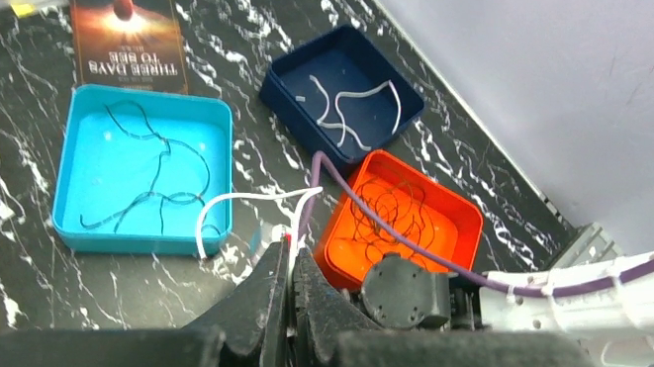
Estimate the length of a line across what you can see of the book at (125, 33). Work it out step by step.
True span ≈ 14.1 cm
Edge pixels: (73, 29), (181, 38)
Span in pixels = √((181 - 73)² + (38 - 29)²) = 108 px
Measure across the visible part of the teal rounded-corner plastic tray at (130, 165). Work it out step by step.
True span ≈ 19.6 cm
Edge pixels: (136, 252), (155, 92)
Span in pixels = √((155 - 136)² + (252 - 92)²) = 161 px
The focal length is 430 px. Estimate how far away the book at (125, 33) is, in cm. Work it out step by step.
Depth = focal length × true span / span in pixels = 430 × 14.1 / 108 = 56.1 cm
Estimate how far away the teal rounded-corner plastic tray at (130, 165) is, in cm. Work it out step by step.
Depth = focal length × true span / span in pixels = 430 × 19.6 / 161 = 52.3 cm
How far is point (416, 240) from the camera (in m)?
0.60
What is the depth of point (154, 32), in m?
0.61
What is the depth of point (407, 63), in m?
0.75
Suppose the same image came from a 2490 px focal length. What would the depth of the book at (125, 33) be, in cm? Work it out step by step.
Depth = focal length × true span / span in pixels = 2490 × 14.1 / 108 = 325.1 cm
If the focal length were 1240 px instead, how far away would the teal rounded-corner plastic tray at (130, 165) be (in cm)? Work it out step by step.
Depth = focal length × true span / span in pixels = 1240 × 19.6 / 161 = 151.0 cm
